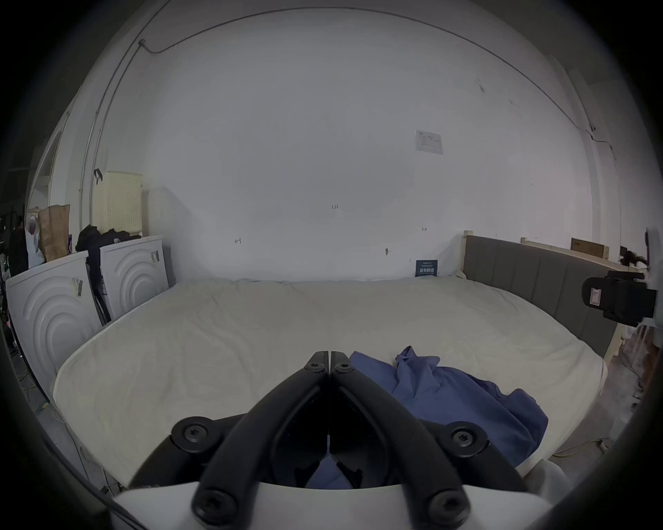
Need depth of point column 462, row 260 from the camera. (in feet) No need to be exact. Number only.
4
Which is the far one, point column 197, row 405 or point column 241, row 274?
point column 241, row 274
Estimate depth: point column 327, row 165. (in feet) No need to be exact. Number only.
4
